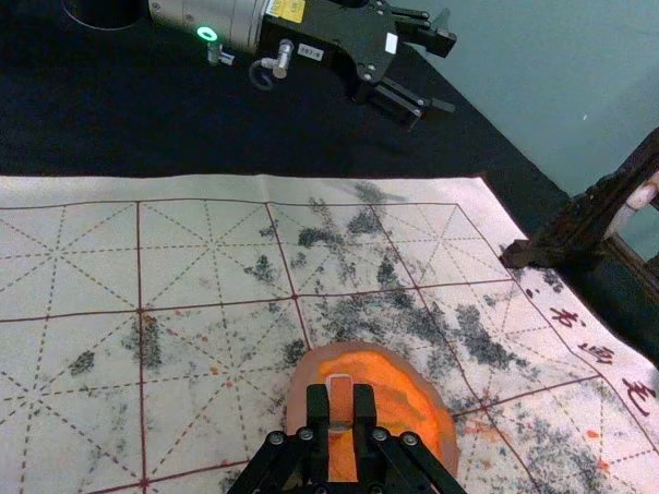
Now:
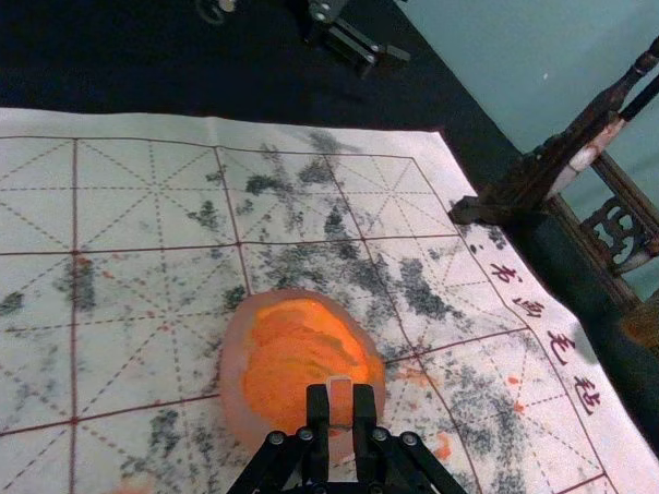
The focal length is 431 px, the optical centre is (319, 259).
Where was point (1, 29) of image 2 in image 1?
[73, 108]
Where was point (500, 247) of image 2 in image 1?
[557, 290]
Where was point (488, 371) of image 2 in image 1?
[563, 423]
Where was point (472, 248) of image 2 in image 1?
[529, 292]
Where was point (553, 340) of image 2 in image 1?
[630, 389]
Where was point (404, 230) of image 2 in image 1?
[456, 277]
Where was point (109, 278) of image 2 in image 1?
[173, 335]
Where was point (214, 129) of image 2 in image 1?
[264, 186]
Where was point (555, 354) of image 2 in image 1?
[635, 404]
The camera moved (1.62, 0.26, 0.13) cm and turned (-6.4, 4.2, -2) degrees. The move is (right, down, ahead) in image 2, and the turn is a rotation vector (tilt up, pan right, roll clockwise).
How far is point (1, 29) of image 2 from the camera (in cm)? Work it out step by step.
In image 1: (73, 108)
Lens distortion: small
Without the rotation = (73, 108) rotated by (6.4, -4.2, 2) degrees = (22, 32)
Parallax in x = 22 - 1 = 21 px
Pixels from centre = 22 - 319 = -297 px
Depth = (focal length · move right - pixels from centre · move ahead) / parallax = (431 · 1.62 - (-297) · 0.13) / 21 = (698.22 - (-38.61)) / 21 = 736.83 / 21 = 35.1 cm
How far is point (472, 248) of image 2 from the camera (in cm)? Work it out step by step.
In image 1: (529, 292)
Lens distortion: small
Without the rotation = (529, 292) rotated by (6.4, -4.2, 2) degrees = (490, 250)
Parallax in x = 490 - 472 = 18 px
Pixels from centre = 490 - 319 = 171 px
Depth = (focal length · move right - pixels from centre · move ahead) / parallax = (431 · 1.62 - 171 · 0.13) / 18 = (698.22 - 22.23) / 18 = 675.99 / 18 = 37.6 cm
